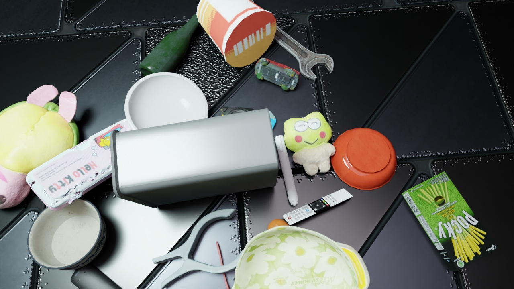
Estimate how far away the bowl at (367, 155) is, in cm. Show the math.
Edge pixels: (330, 159), (396, 159)
Actual span parallel to the image plane ≈ 12.0 cm
Span in the image = 396 - 330 = 66 px
Focal length ≈ 370 px
Depth = focal length · actual span / span in the image = 370 · 12.0 / 66 = 67.3 cm
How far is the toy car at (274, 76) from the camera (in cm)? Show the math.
Edge pixels: (255, 65), (297, 83)
Actual span parallel to the image plane ≈ 9.1 cm
Span in the image = √((297 - 255)² + (83 - 65)²) = 46 px
Depth = focal length · actual span / span in the image = 370 · 9.1 / 46 = 73.2 cm
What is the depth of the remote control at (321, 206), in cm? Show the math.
Edge pixels: (285, 220), (348, 192)
Actual span parallel to the image plane ≈ 12.0 cm
Span in the image = √((348 - 285)² + (220 - 192)²) = 69 px
Depth = focal length · actual span / span in the image = 370 · 12.0 / 69 = 64.3 cm
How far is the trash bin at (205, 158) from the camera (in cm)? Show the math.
Edge pixels: (112, 172), (276, 148)
Actual span parallel to the image plane ≈ 26.0 cm
Span in the image = √((276 - 112)² + (172 - 148)²) = 166 px
Depth = focal length · actual span / span in the image = 370 · 26.0 / 166 = 58.0 cm
